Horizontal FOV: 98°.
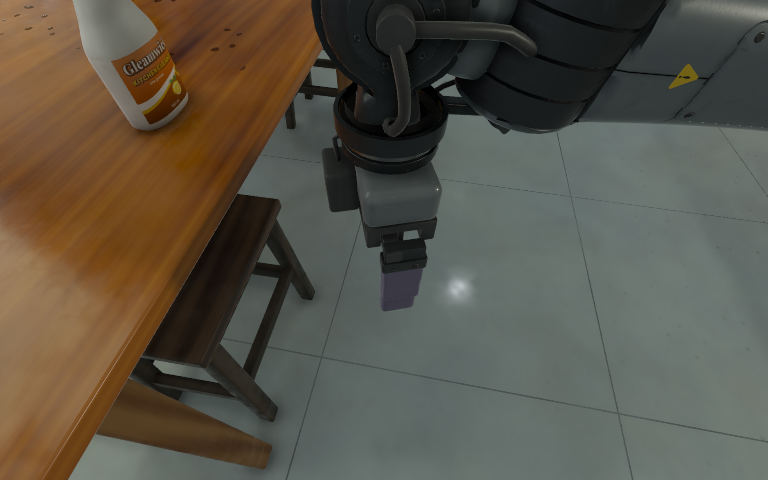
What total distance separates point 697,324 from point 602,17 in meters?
1.431

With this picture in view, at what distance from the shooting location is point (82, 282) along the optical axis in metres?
0.336

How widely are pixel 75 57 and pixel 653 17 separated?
0.856 metres

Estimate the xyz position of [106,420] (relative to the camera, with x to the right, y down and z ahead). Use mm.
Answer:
(-288, 187, 350)

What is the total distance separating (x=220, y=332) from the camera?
611mm

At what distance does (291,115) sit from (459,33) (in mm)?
1706

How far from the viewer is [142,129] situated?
48.0 centimetres

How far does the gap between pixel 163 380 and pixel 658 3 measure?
3.443ft

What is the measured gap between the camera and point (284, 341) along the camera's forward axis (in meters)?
1.065

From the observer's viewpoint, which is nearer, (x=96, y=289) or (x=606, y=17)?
(x=606, y=17)

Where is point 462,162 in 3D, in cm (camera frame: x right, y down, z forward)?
(37.3, -36.9, 160.1)

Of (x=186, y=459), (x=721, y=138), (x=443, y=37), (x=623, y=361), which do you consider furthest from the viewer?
(x=721, y=138)

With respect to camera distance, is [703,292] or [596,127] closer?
[703,292]

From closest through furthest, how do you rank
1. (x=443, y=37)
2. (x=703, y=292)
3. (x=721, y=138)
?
(x=443, y=37), (x=703, y=292), (x=721, y=138)

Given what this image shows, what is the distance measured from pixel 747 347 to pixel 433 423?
1052 millimetres

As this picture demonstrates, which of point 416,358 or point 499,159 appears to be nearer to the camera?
point 416,358

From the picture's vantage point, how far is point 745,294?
1197 mm

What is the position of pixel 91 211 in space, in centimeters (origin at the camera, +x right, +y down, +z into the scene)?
(-34.1, -3.3, 39.2)

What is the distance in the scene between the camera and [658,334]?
3.613 feet

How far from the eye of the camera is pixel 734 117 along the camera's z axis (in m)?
0.173

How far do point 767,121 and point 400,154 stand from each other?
0.191 m

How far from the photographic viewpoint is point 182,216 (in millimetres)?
390

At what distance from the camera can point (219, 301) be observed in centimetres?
63.2
